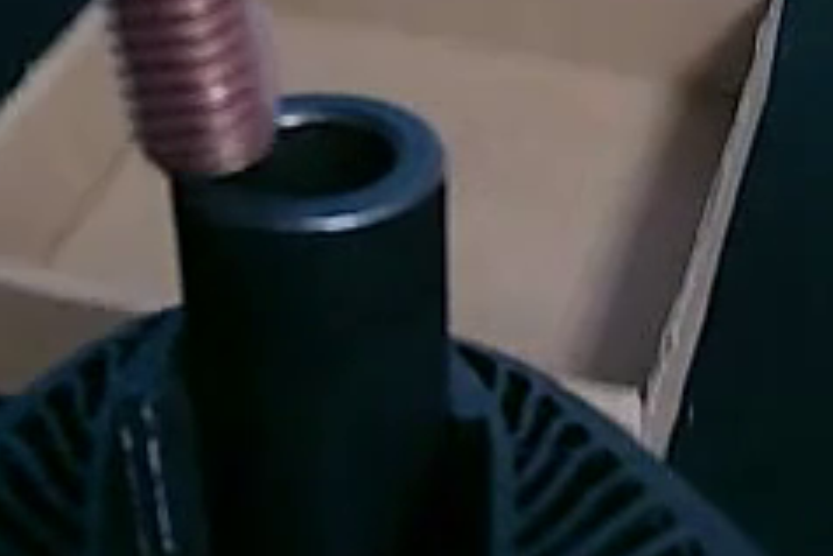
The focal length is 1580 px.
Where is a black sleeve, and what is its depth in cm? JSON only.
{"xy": [316, 326], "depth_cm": 10.8}
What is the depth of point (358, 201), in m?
0.107
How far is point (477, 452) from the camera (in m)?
0.115
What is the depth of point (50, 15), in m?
0.466
